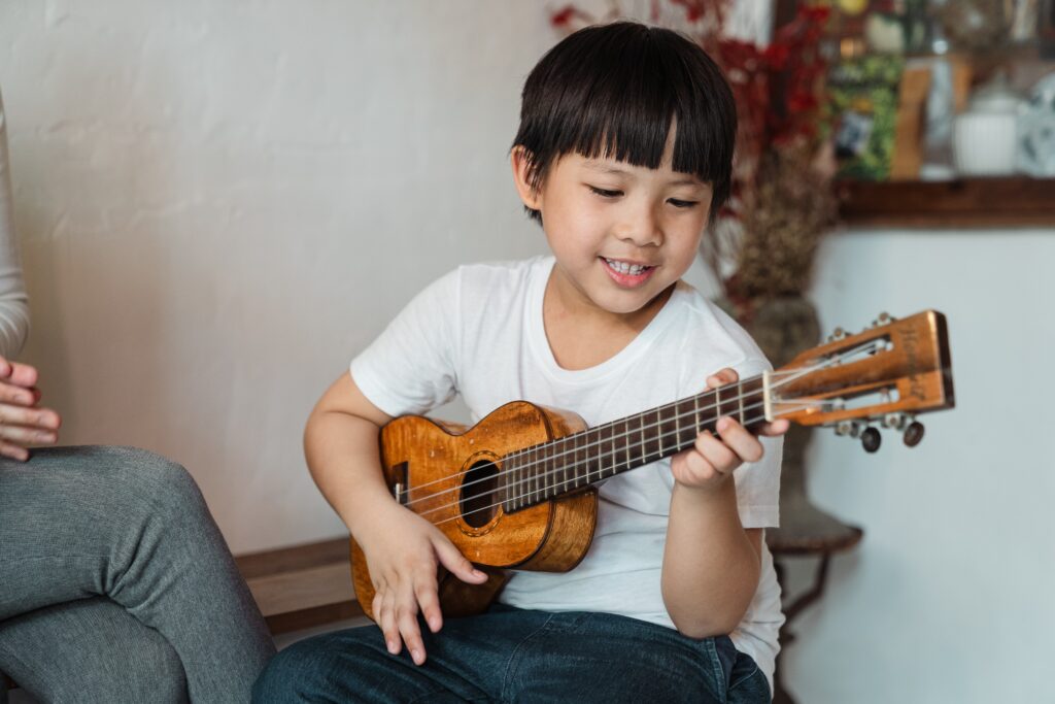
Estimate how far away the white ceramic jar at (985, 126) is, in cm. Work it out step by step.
Endpoints: (999, 77), (999, 175)
True size ≈ 16.8 cm
Size in the image = 175 - 77 = 98 px
Focal length ≈ 1050 px
Depth = focal length × true size / size in the image = 1050 × 16.8 / 98 = 180.0 cm
